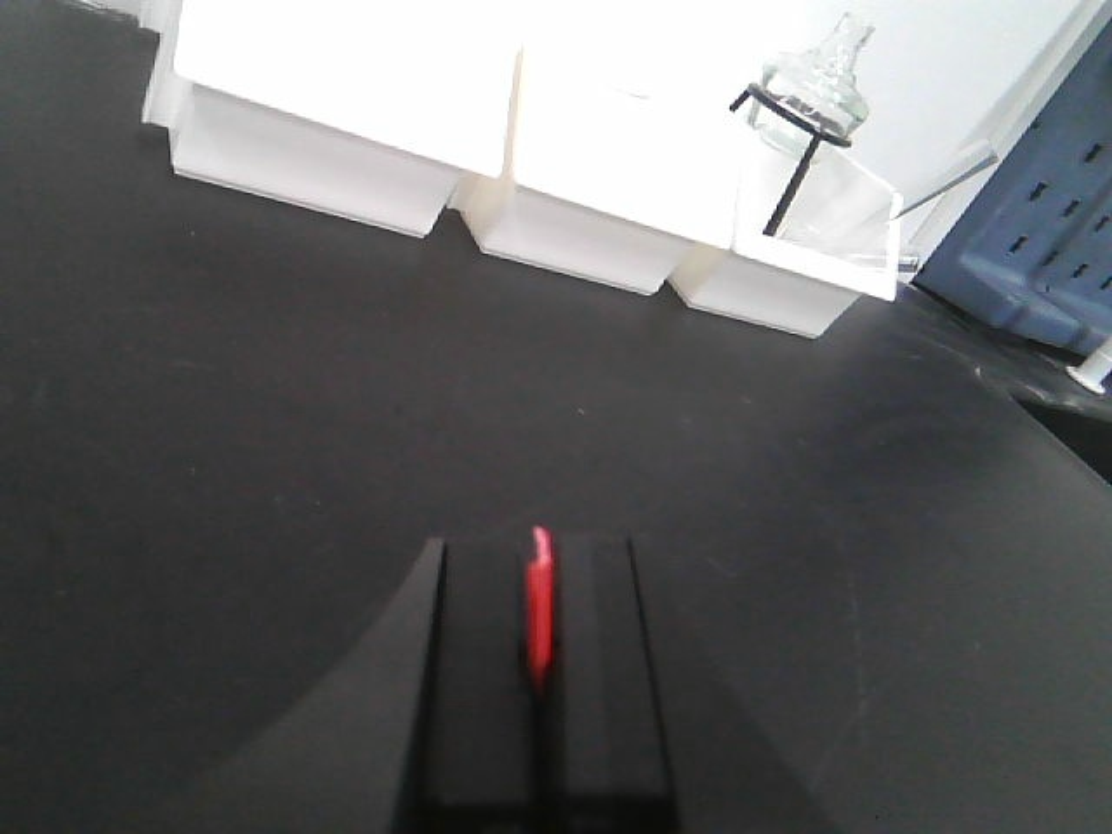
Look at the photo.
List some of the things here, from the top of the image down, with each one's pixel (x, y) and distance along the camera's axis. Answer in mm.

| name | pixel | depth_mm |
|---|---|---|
| clear glass flask | [817, 84] | 556 |
| black metal ring stand | [817, 132] | 554 |
| white plastic bin | [838, 244] | 625 |
| blue plastic crate | [1031, 258] | 980 |

